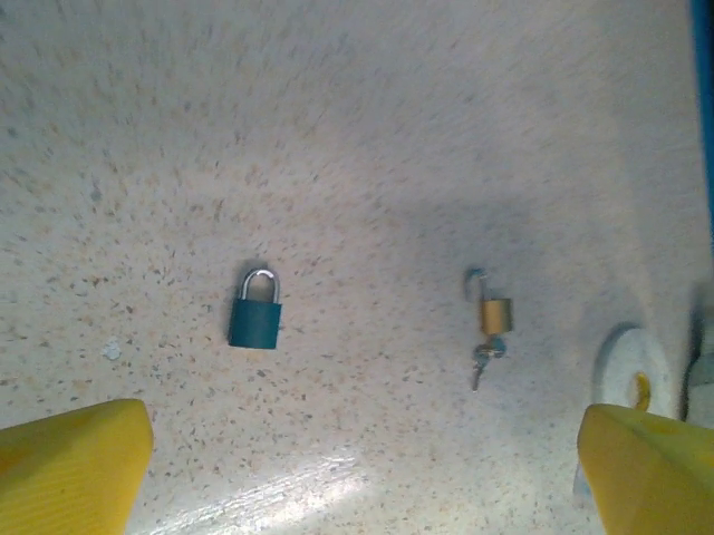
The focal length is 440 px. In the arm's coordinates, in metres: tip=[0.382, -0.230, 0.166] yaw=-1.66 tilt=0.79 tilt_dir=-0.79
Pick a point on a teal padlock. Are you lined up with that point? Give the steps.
Teal padlock: at (253, 326)
Spot straight below the gripper: (204, 359)
Error right in the image ≈ 0.022 m
Error up in the image ≈ 0.016 m
Image right, in the arm's axes = (cos(yaw), sin(yaw)) = (cos(-1.66), sin(-1.66)) = (-0.089, -0.996)
Image up, in the arm's axes = (-sin(yaw), cos(yaw)) = (0.996, -0.089)
Move = error right × image right + error up × image up = 0.022 × (-0.089, -0.996) + 0.016 × (0.996, -0.089) = (0.014, -0.023) m
Goal = tip + move = (0.382, -0.230) + (0.014, -0.023) = (0.396, -0.253) m
Length of the move = √(0.014² + (-0.023)²) = 0.027 m
Lined up (within 0.02 m)? 0.027 ≥ 0.02, so no
